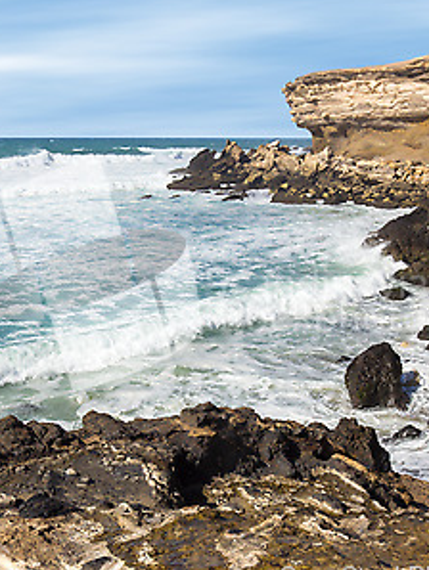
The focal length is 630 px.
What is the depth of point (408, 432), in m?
5.684
